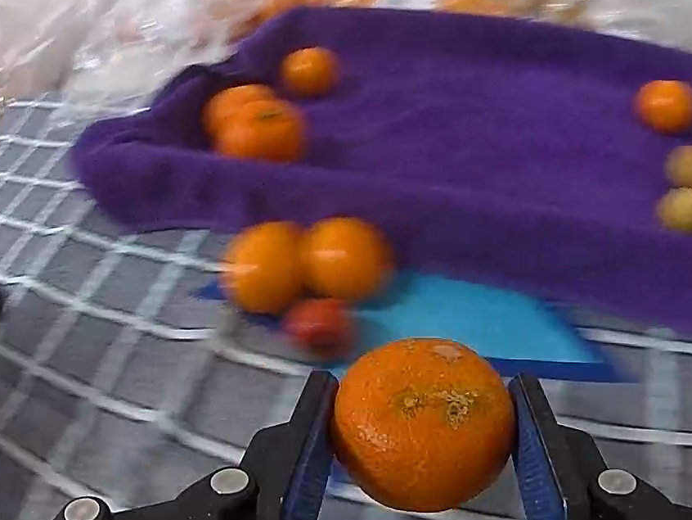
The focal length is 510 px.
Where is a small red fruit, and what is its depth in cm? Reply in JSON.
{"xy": [319, 327], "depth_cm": 16.8}
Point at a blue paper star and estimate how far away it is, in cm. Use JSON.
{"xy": [478, 327], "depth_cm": 18.6}
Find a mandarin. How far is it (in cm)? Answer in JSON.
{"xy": [424, 427], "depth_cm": 9.3}
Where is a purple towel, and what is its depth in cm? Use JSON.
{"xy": [496, 159], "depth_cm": 25.2}
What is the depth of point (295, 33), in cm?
34.0
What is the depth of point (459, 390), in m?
0.098
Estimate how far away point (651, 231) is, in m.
0.166
